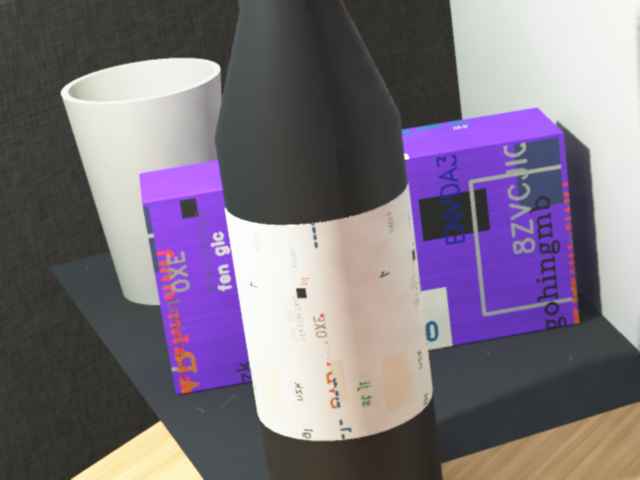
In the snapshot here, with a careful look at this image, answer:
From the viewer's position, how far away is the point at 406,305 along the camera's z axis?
1.722ft

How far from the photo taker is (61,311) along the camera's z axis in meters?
1.014

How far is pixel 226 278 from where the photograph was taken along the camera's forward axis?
65.5cm

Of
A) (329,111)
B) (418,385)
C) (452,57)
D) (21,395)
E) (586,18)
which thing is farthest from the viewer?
(452,57)

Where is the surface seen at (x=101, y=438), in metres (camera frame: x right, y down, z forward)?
(-0.142, 0.129, 1.056)

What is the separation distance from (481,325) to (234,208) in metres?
0.193

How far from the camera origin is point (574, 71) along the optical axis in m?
0.665

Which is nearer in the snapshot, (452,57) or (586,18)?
(586,18)

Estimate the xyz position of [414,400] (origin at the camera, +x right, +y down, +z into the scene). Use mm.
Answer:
(31, 53, 535)

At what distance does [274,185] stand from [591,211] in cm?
21.9

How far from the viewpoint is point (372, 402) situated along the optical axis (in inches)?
20.65

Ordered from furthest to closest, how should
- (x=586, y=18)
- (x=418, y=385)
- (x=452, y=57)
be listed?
(x=452, y=57), (x=586, y=18), (x=418, y=385)

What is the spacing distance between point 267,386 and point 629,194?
17.9cm

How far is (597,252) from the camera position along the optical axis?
0.681 m

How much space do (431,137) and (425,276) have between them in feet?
0.188

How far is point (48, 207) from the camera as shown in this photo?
99.6 centimetres

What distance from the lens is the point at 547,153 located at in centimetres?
65.6

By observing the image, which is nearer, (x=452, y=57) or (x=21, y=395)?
(x=21, y=395)

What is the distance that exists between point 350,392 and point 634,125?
167 millimetres

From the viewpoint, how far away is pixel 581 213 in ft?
2.269

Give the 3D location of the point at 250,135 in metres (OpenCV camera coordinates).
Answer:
(-0.021, -0.032, 0.499)

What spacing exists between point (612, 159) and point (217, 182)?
6.17 inches

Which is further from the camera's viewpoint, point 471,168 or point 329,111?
point 471,168
